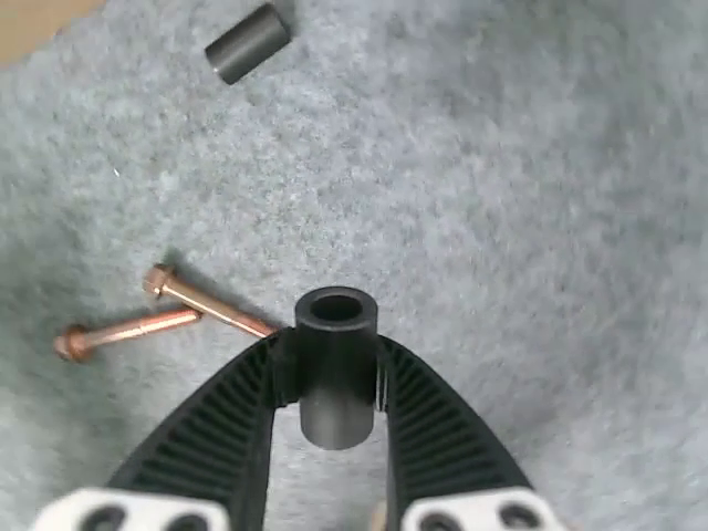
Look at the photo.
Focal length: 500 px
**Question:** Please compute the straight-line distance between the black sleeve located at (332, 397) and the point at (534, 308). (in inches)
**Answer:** Roughly 6.3 inches.

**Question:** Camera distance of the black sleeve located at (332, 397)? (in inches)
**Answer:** Roughly 4.6 inches.

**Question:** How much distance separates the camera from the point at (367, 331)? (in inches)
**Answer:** Roughly 4.4 inches.

